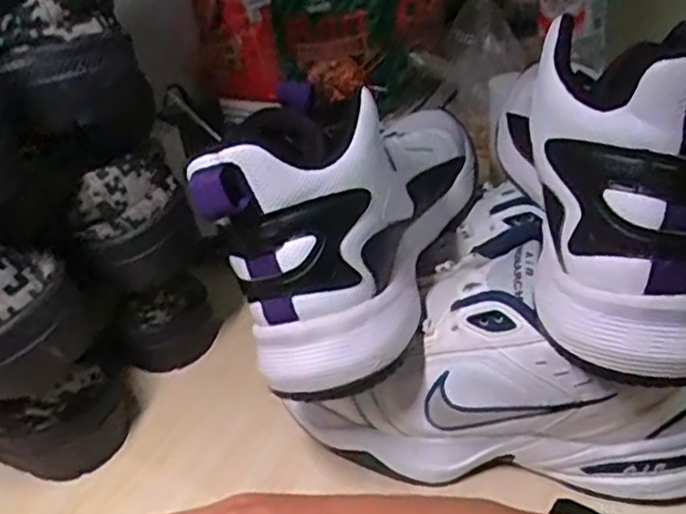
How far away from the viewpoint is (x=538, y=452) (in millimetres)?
387

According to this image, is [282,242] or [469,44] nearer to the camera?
[282,242]

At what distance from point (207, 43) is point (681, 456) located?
61.7 cm

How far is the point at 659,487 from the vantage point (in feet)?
1.221

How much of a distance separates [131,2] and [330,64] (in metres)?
0.253

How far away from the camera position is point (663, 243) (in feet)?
0.861

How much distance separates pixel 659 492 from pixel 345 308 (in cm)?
19.7

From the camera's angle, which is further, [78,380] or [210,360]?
[210,360]

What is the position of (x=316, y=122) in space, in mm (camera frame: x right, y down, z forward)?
(-29, -146, 749)

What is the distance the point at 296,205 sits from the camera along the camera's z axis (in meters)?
0.331

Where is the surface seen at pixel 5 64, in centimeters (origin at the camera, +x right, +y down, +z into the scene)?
(-17.9, -10.2, 36.6)

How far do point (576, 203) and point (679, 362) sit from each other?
0.246 ft

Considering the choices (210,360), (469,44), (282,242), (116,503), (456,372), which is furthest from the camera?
(469,44)

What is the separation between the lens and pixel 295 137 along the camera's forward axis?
0.771 m

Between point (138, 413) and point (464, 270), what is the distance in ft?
0.811

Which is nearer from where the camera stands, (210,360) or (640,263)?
(640,263)

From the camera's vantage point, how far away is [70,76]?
0.374 m

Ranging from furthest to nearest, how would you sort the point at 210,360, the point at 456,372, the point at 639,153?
1. the point at 210,360
2. the point at 456,372
3. the point at 639,153

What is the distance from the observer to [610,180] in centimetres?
27.0

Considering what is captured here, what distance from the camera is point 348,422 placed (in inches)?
16.56

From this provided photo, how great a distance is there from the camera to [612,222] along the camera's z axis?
27.3cm

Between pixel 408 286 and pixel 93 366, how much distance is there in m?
0.206

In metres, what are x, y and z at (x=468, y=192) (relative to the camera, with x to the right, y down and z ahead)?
(0.089, -0.046, 0.489)
